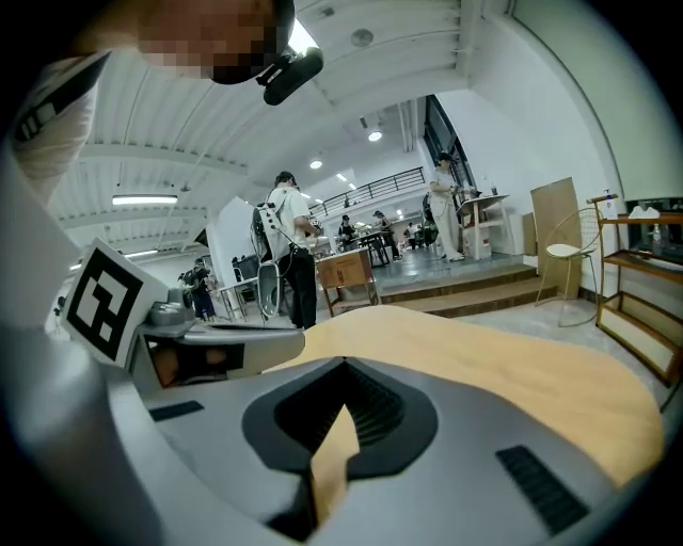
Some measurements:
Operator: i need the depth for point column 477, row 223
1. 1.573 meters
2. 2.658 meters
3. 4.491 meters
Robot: 1. 1.573 meters
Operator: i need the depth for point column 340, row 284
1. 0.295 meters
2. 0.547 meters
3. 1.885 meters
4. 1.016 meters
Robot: 3. 1.885 meters
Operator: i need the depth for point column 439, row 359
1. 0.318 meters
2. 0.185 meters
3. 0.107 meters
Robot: 1. 0.318 meters
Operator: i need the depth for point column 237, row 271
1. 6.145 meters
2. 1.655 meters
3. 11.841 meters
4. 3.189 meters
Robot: 4. 3.189 meters
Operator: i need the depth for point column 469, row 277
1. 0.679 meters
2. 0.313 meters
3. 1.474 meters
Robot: 3. 1.474 meters
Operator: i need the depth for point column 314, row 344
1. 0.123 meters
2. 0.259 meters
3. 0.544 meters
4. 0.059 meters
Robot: 3. 0.544 meters
